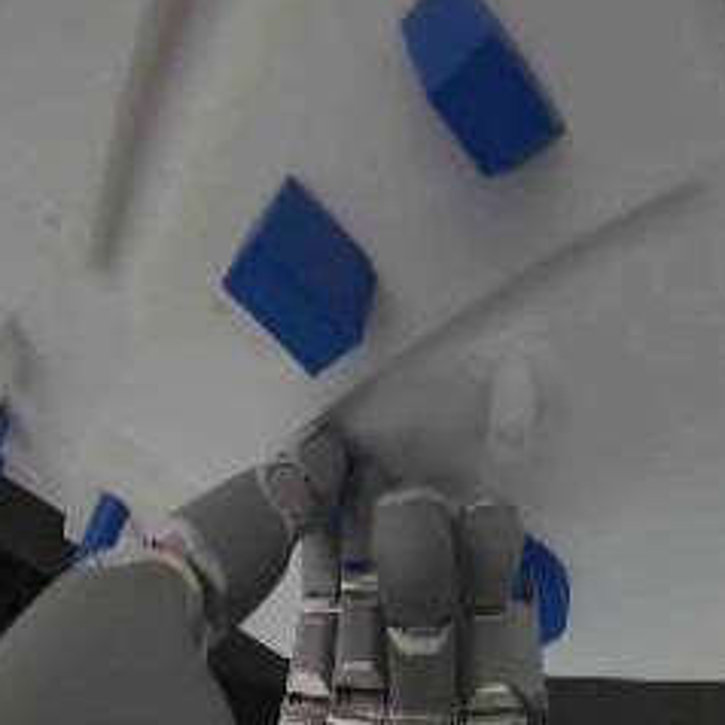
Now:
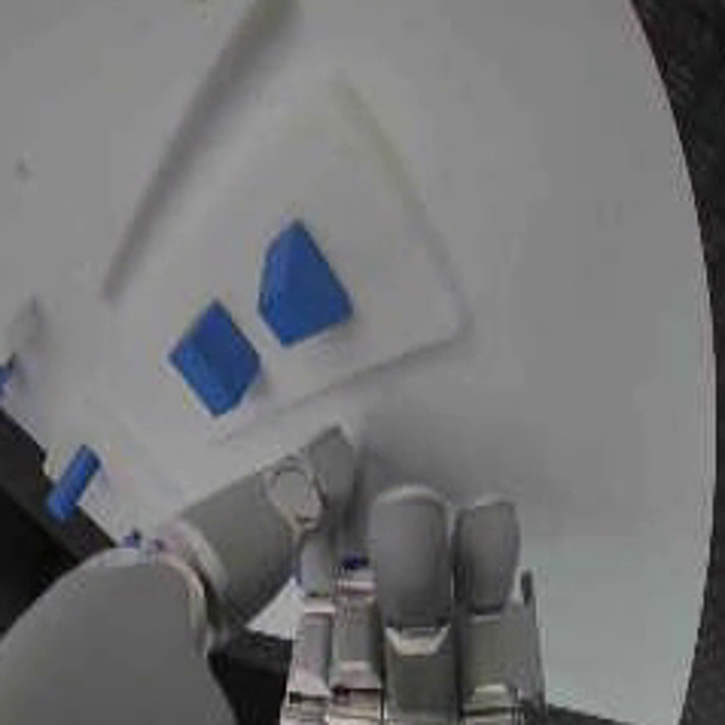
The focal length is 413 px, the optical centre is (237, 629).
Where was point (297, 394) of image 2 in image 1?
[432, 320]
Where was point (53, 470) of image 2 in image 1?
[74, 532]
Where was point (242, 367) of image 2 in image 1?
[345, 281]
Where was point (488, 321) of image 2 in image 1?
[724, 158]
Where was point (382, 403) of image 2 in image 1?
[561, 314]
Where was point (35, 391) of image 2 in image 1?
[38, 444]
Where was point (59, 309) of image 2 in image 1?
[43, 318]
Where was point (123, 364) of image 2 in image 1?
[139, 365]
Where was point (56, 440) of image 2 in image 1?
[72, 496]
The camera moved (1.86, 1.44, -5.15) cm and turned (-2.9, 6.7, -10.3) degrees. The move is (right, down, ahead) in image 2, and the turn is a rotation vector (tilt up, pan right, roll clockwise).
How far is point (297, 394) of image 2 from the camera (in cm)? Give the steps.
Same point in image 1: (432, 320)
Lens distortion: too large to triangulate
Estimated depth ~ 11.7 cm
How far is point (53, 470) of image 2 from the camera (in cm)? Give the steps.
Same point in image 1: (74, 532)
Lens distortion: too large to triangulate
Estimated depth ~ 30.4 cm
